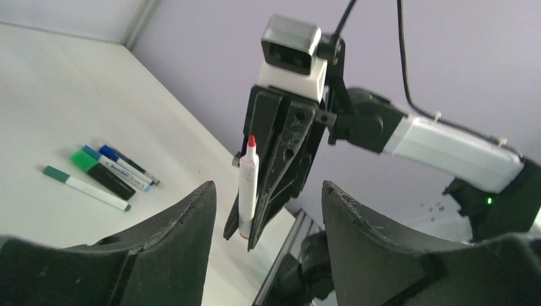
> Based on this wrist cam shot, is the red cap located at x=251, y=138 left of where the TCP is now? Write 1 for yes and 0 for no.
1
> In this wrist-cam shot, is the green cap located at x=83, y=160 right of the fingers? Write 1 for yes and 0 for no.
0
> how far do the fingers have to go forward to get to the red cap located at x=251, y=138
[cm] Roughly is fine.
about 3cm
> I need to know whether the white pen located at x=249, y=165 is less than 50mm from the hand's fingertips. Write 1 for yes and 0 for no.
1
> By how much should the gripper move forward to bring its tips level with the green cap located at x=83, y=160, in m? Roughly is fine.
about 0.17m
